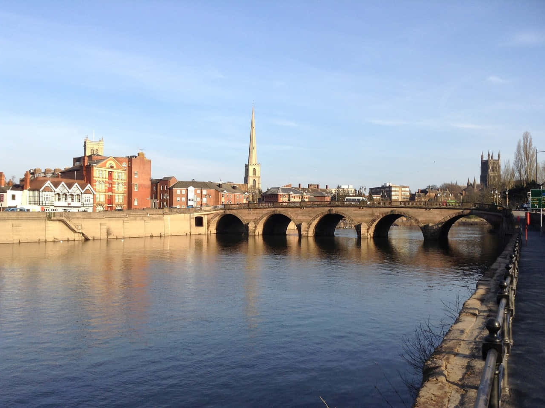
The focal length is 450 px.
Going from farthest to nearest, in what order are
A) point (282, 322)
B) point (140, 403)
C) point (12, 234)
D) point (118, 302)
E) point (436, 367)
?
1. point (12, 234)
2. point (118, 302)
3. point (282, 322)
4. point (140, 403)
5. point (436, 367)

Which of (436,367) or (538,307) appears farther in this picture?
(538,307)

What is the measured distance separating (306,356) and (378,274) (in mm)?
21813

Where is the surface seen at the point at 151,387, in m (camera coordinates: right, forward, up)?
(-4.11, 15.20, -6.22)

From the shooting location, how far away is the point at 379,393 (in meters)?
14.2

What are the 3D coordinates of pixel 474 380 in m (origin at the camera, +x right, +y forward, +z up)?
(4.54, 10.08, -3.99)

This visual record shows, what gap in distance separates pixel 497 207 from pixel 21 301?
63.5 meters

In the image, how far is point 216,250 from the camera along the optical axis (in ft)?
195

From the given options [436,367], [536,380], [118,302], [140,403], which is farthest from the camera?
[118,302]

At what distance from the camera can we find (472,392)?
31.2ft

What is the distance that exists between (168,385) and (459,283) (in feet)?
82.6

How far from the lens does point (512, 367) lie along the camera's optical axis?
1000 centimetres

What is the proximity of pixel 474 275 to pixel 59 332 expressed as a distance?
31.2m

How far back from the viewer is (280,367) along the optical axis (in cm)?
1675

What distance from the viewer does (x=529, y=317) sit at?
14.0 m

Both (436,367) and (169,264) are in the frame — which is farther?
(169,264)

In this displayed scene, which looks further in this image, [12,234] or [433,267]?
[12,234]

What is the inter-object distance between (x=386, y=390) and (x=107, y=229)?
6656 centimetres

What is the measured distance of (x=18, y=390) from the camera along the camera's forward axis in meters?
15.0

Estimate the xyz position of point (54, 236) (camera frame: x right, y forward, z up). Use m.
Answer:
(-33.01, 67.83, -4.89)

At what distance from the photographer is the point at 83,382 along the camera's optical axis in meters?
15.7

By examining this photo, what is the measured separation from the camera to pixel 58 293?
29.7 m

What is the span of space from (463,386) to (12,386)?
1433 centimetres
